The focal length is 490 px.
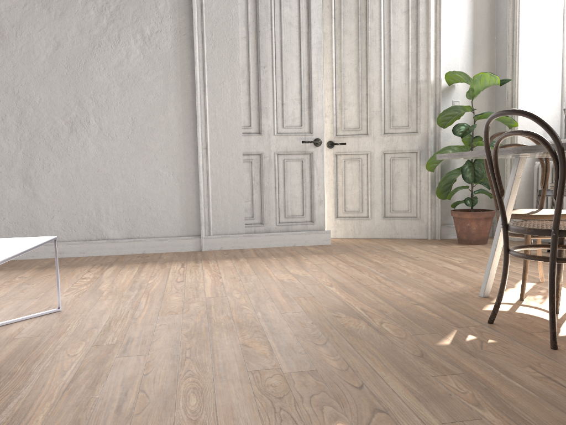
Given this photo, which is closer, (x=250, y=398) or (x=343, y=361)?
(x=250, y=398)

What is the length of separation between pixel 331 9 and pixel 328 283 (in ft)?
10.4

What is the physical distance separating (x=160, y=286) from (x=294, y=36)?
2766mm

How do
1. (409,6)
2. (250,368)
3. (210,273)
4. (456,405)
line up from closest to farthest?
(456,405)
(250,368)
(210,273)
(409,6)

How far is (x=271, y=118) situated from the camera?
15.1 ft

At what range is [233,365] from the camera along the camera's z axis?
178 centimetres

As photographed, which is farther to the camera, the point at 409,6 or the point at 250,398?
the point at 409,6

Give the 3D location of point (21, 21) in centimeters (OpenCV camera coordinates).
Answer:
(-221, -165, 415)

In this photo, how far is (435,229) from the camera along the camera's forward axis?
4.96m

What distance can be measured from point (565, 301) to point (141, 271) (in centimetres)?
270

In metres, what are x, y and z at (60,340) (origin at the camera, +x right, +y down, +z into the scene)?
(-0.95, 0.53, 2.10)

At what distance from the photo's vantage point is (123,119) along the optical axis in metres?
4.35

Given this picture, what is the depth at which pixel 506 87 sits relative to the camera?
4.79m

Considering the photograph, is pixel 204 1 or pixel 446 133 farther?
pixel 446 133

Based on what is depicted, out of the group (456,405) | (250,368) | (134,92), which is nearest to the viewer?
(456,405)

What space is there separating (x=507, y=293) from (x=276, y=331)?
1402mm

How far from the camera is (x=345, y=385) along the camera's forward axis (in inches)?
62.4

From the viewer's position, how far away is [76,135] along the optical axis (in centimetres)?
429

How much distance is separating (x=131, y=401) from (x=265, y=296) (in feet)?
4.36

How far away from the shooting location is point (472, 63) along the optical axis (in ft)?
16.1

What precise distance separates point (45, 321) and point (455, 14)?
4517 mm

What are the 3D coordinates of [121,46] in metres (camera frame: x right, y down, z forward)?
(-1.42, -1.49, 4.30)

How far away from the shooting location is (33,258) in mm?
4285
